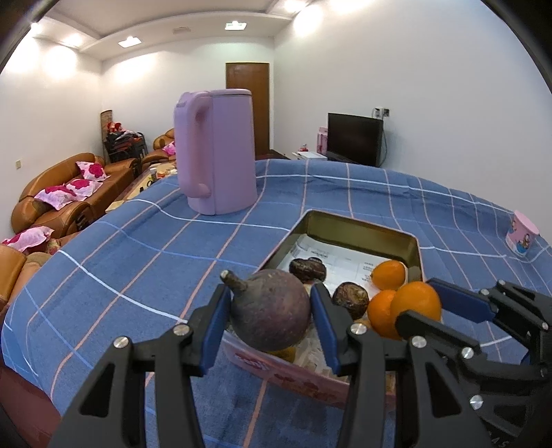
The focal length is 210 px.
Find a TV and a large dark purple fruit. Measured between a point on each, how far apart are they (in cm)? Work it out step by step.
TV: pixel (353, 135), depth ≈ 162.5 cm
Large dark purple fruit: pixel (271, 304), depth ≈ 10.0 cm
Offset across the image ≈ 118.6 cm
Depth offset = 162.5 − 10.0 = 152.5 cm
Total distance = √(offset across the image² + depth offset²) = √(118.6² + 152.5²) = 193.2 cm
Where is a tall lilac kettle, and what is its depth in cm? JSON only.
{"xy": [213, 123], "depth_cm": 28.1}
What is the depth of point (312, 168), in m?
0.432
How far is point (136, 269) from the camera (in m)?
0.228
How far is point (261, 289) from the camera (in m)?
0.106
